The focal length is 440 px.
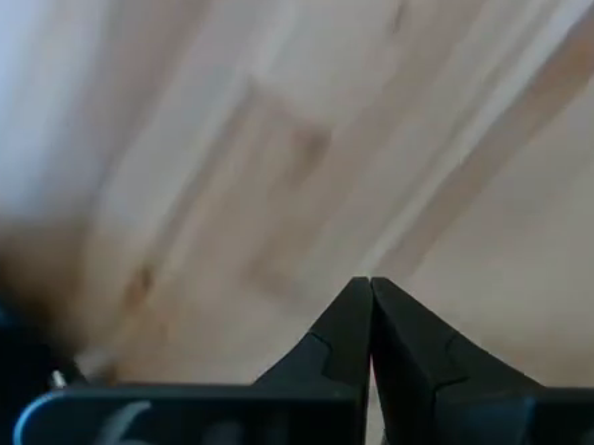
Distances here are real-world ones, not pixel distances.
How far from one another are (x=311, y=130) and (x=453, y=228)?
0.226ft

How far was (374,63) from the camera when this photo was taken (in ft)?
0.540

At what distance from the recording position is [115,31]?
0.654 ft

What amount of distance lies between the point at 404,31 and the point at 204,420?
0.158 metres

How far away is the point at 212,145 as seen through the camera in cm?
19.3

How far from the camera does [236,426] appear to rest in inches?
1.42

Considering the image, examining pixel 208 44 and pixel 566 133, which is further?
pixel 208 44

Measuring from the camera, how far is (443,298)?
17.1cm

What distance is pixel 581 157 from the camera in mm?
146

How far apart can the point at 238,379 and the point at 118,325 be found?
69mm

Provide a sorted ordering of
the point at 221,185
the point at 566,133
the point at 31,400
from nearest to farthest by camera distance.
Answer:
1. the point at 566,133
2. the point at 221,185
3. the point at 31,400

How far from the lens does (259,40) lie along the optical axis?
0.178 meters

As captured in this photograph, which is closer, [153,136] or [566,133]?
[566,133]

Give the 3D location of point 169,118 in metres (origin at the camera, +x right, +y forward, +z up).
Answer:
(-0.056, 0.198, 0.046)

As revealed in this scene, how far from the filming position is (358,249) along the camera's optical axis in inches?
7.06

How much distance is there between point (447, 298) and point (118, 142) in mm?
163

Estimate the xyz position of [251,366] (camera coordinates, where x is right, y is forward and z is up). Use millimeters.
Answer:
(-21, 207, -68)

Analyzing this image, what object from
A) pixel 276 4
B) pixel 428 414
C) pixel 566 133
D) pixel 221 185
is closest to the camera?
pixel 428 414

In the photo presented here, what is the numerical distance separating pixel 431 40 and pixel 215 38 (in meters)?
0.088

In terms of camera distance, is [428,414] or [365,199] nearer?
[428,414]

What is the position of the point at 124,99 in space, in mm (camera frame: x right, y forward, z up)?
(-78, 204, 56)

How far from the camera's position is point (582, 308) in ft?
0.505

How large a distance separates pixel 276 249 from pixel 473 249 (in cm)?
8.2
